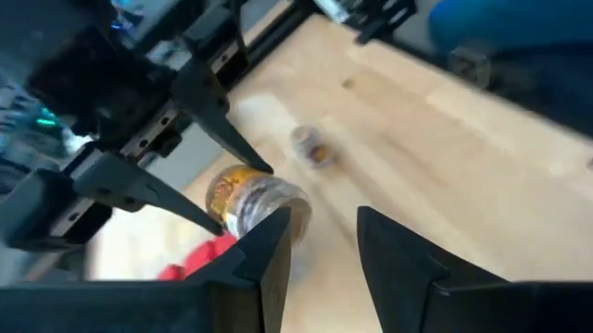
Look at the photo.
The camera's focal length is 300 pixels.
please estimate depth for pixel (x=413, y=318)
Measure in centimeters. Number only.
6.8
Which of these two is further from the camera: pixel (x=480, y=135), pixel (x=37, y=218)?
pixel (x=480, y=135)
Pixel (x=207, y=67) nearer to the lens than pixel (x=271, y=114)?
Yes
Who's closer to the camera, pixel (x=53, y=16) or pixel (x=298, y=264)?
pixel (x=53, y=16)
